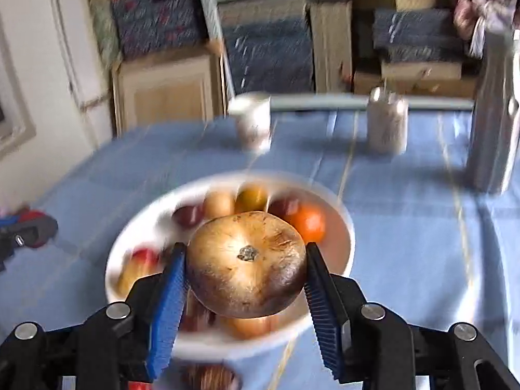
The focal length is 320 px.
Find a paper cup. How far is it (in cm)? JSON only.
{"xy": [249, 110], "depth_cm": 51.7}
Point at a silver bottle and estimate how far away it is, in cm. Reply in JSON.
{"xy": [500, 89], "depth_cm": 27.6}
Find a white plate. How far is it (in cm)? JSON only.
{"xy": [151, 227], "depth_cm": 37.9}
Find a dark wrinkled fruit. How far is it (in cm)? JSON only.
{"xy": [214, 384], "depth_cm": 19.9}
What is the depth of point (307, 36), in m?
1.253
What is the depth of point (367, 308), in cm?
7.6
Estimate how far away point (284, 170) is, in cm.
49.0
